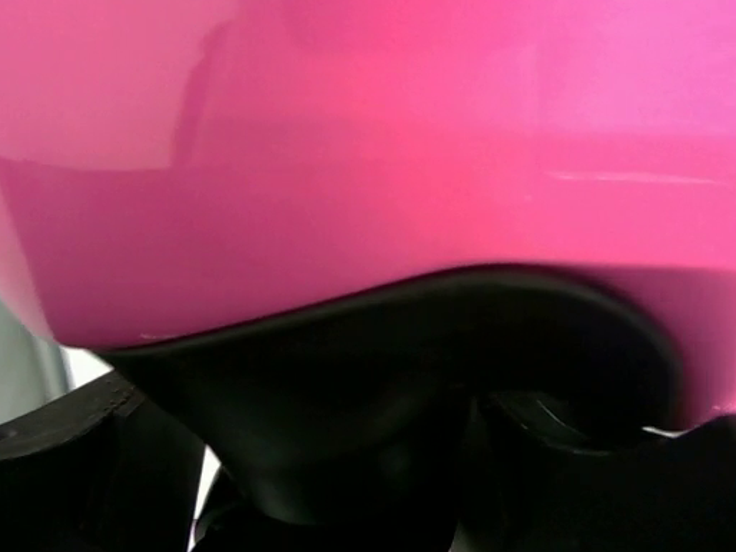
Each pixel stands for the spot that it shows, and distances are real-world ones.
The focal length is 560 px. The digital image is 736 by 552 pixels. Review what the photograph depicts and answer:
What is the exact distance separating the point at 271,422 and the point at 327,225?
0.034 metres

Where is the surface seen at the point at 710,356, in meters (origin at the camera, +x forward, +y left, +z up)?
(0.076, -0.046, -0.011)

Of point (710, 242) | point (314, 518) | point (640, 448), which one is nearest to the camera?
point (640, 448)

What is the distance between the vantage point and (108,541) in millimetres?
75

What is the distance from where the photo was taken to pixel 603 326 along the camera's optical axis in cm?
7.2

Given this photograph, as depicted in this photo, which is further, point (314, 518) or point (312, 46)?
point (314, 518)

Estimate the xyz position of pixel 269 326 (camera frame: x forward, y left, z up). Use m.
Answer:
(0.069, 0.012, -0.006)

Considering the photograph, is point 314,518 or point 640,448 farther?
point 314,518

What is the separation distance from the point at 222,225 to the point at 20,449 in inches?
1.37

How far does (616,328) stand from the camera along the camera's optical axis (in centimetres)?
7.2

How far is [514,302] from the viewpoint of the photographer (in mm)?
69

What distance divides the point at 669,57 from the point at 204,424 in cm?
7.4

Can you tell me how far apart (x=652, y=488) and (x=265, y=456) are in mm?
56

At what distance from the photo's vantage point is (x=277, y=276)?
0.214ft

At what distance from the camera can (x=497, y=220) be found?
0.063m

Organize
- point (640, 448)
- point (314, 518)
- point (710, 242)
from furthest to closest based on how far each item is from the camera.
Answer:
point (314, 518) > point (710, 242) > point (640, 448)

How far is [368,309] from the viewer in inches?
2.68

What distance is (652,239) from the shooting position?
0.211ft

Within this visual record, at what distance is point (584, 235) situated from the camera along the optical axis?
64mm

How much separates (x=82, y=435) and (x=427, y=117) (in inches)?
2.27

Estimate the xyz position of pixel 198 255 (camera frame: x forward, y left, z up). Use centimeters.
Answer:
(6.3, 1.9, 0.2)

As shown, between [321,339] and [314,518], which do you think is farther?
[314,518]

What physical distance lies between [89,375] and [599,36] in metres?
0.369
